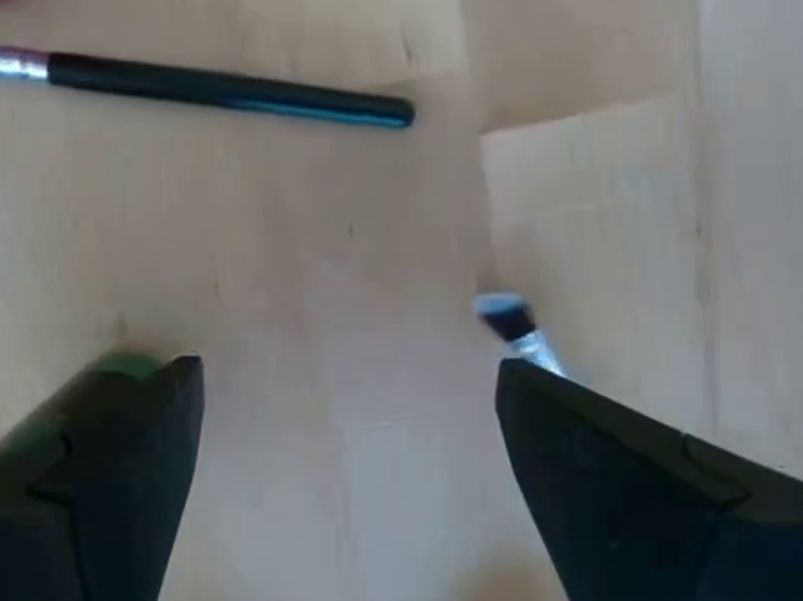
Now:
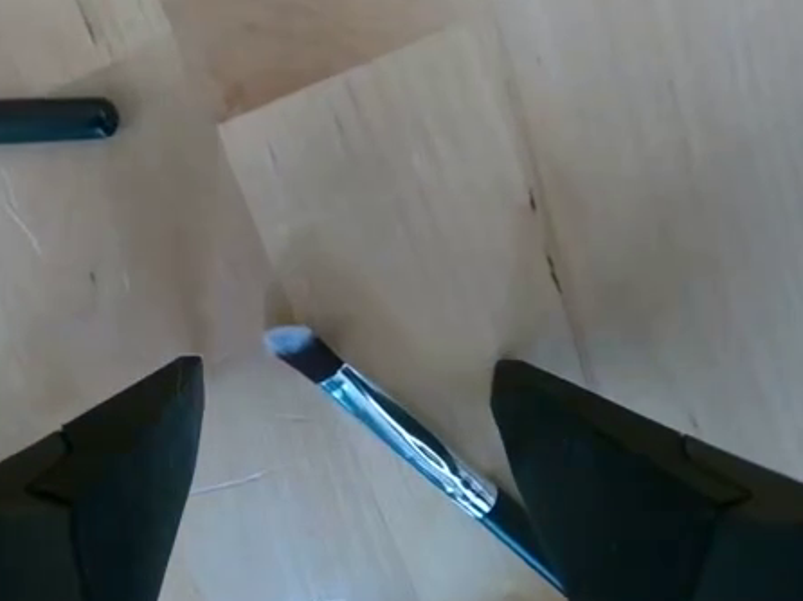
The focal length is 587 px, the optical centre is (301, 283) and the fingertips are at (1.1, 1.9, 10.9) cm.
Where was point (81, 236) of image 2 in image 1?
[350, 199]
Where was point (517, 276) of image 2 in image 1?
[675, 284]
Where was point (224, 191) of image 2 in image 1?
[472, 184]
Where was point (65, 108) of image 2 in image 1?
[378, 103]
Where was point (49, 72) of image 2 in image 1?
[367, 75]
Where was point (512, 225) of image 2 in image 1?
[679, 245]
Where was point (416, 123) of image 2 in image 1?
[627, 159]
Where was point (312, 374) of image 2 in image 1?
[506, 335]
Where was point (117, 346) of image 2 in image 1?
[349, 288]
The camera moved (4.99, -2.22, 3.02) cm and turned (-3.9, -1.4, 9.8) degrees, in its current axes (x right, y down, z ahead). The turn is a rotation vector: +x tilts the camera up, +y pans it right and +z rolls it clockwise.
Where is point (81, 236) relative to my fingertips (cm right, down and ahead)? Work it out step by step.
In image 1: (350, 199)
Lens distortion: small
Corrected for the turn = (350, 199) rotated by (3.9, 1.4, -9.8) degrees = (346, 149)
Disparity in x = 346 - 81 = 265 px
Pixels from centre = 346 - 301 = 45 px
Depth = (focal length · move right - pixels from centre · move ahead) / disparity = (587 · 4.99 - 45 · 3.02) / 265 = (2929.13 - 135.9) / 265 = 2793.23 / 265 = 10.5 cm
Right of the camera = (x - centre x) · depth / focal length = (81 - 301) · 10.5 / 587 = -3.9 cm
Down from the camera = (y - centre y) · depth / focal length = (236 - 283) · 10.5 / 587 = -0.8 cm
Offset = (right, down, depth) - fingertips = (-3.9, -0.8, 10.5) - (1.1, 1.9, 10.9) = (-5.0, -2.7, -0.4) cm
Between the fingers? no
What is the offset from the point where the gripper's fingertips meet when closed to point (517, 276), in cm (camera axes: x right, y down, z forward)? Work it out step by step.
In image 1: (675, 284)
Lens distortion: small
Corrected for the turn = (675, 284) rotated by (3.9, 1.4, -9.8) degrees = (689, 177)
Disparity in x = 689 - 517 = 172 px
Pixels from centre = 689 - 301 = 388 px
Depth = (focal length · move right - pixels from centre · move ahead) / disparity = (587 · 4.99 - 388 · 3.02) / 172 = (2929.13 - 1171.76) / 172 = 1757.37 / 172 = 10.2 cm
Right of the camera = (x - centre x) · depth / focal length = (517 - 301) · 10.2 / 587 = 3.8 cm
Down from the camera = (y - centre y) · depth / focal length = (276 - 283) · 10.2 / 587 = -0.1 cm
Offset = (right, down, depth) - fingertips = (3.8, -0.1, 10.2) - (1.1, 1.9, 10.9) = (2.7, -2.0, -0.7) cm
Between the fingers? no
